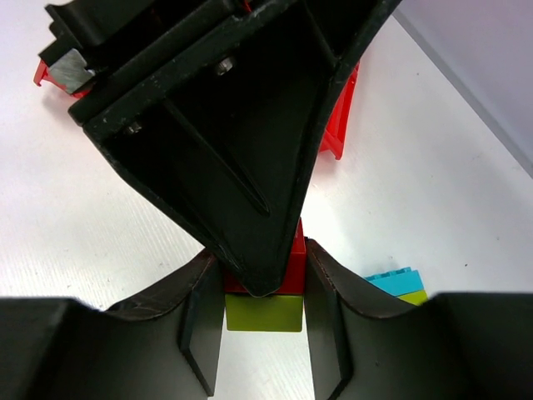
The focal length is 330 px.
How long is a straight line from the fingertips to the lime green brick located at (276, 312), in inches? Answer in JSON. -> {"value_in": 1.2}
